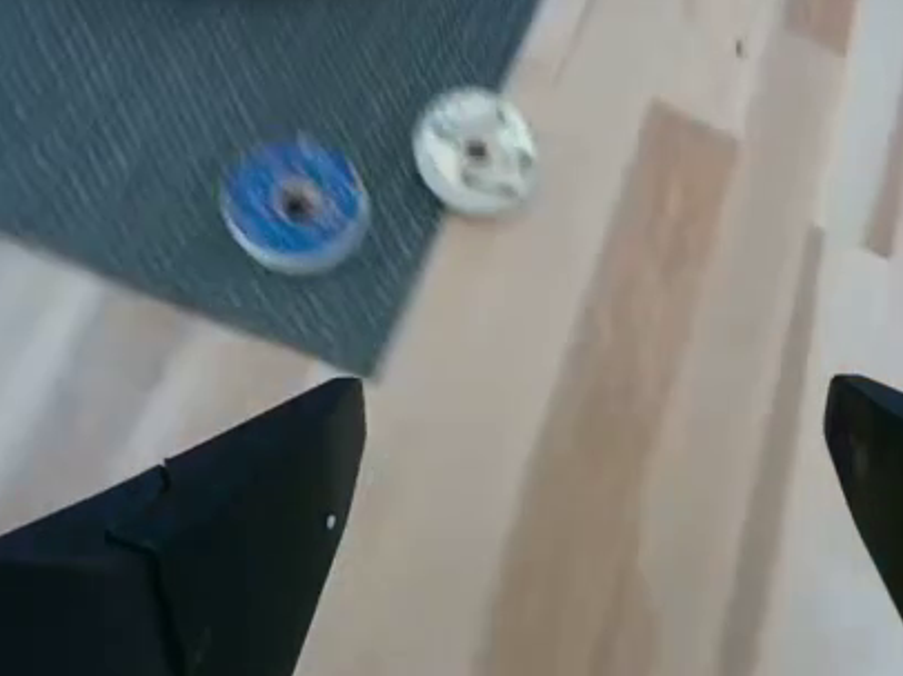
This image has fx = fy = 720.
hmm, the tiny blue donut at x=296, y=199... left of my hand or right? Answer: left
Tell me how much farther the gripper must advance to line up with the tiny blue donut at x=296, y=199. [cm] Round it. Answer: ~16 cm
